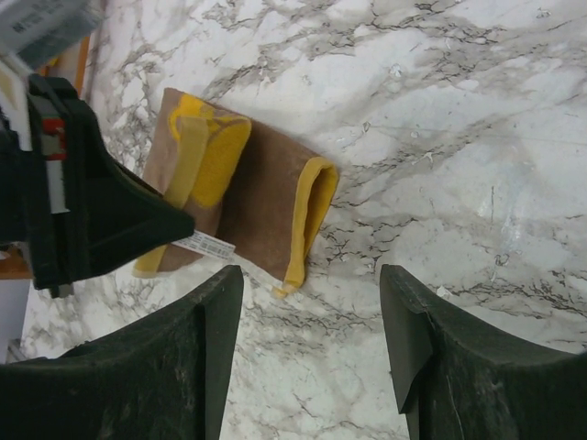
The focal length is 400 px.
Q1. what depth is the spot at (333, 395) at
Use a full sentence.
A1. The z-distance from the camera to the spot at (333, 395) is 29.7 centimetres.

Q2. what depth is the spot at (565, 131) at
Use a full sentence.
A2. The z-distance from the camera to the spot at (565, 131) is 20.8 centimetres.

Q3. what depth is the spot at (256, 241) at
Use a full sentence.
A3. The z-distance from the camera to the spot at (256, 241) is 35.5 centimetres.

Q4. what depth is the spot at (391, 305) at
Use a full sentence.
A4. The z-distance from the camera to the spot at (391, 305) is 12.7 centimetres.

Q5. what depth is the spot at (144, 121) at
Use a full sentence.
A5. The z-distance from the camera to the spot at (144, 121) is 52.2 centimetres.

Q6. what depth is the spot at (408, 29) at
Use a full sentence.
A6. The z-distance from the camera to the spot at (408, 29) is 28.1 centimetres.

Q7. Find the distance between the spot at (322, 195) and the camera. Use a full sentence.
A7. From the viewpoint of this photo, the spot at (322, 195) is 31.1 centimetres away.

